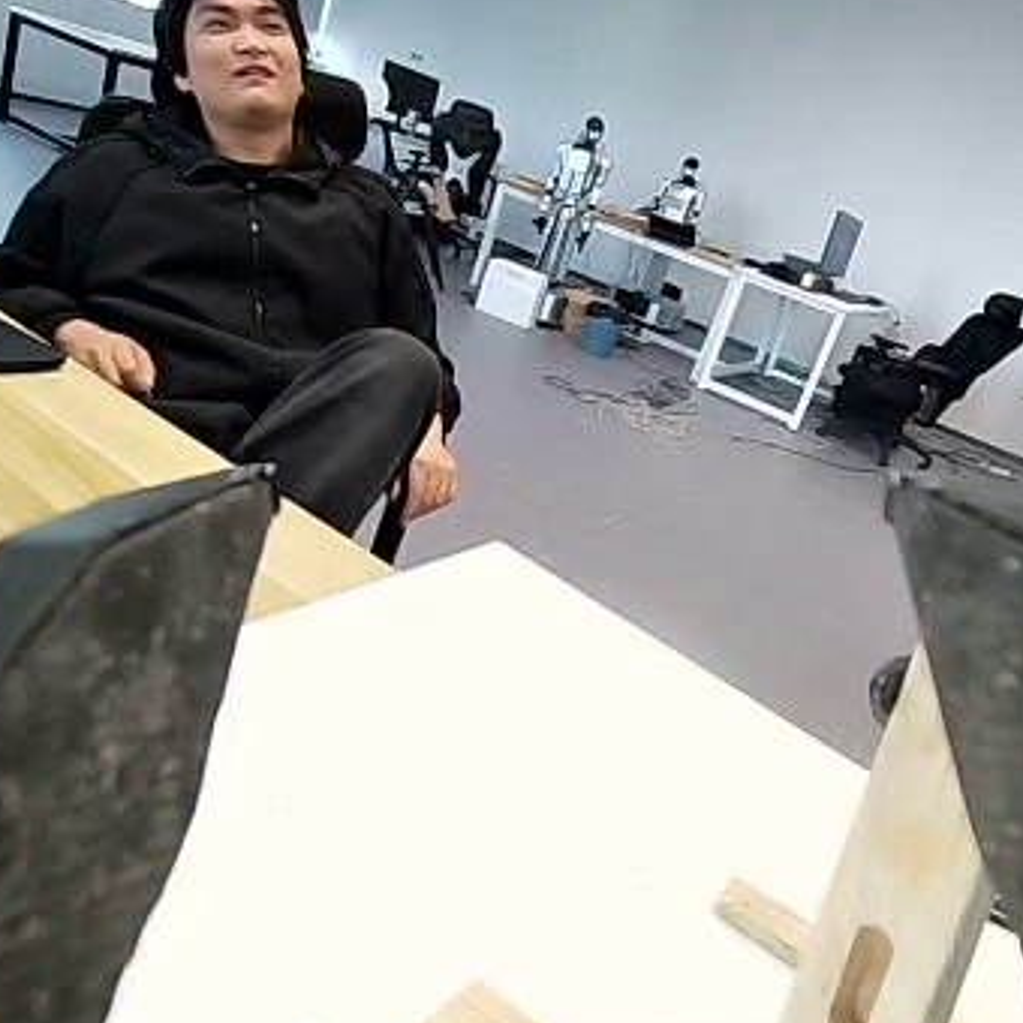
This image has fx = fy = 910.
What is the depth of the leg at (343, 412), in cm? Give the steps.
Real size ≈ 14.0 cm
Edge pixels: (295, 379), (407, 456)
Apparent size = sqrt((407 - 295)^2 + (456 - 379)^2) = 136 px
Distance = focal length * real size / apparent size = 910 * 14.0 / 136 = 93.7 cm
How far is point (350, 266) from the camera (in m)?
1.155
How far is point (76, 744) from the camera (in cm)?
6.4
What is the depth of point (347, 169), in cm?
120.3
